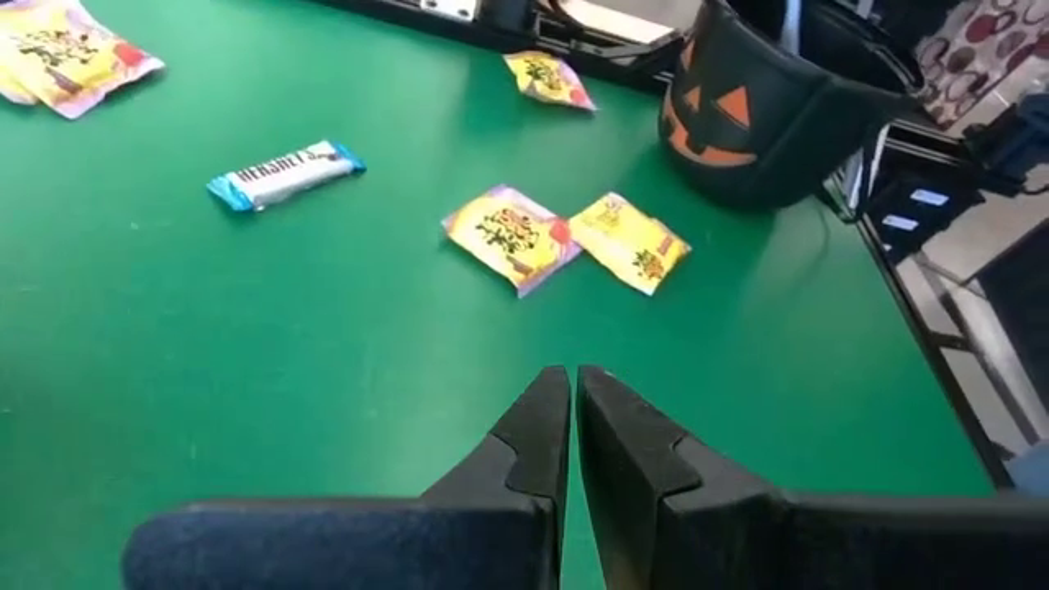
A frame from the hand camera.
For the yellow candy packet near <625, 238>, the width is 3 in.
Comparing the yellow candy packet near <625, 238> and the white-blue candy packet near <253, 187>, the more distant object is the yellow candy packet.
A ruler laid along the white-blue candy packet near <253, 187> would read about 4 in.
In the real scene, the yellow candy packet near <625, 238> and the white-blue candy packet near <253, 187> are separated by 10 in, point to point.
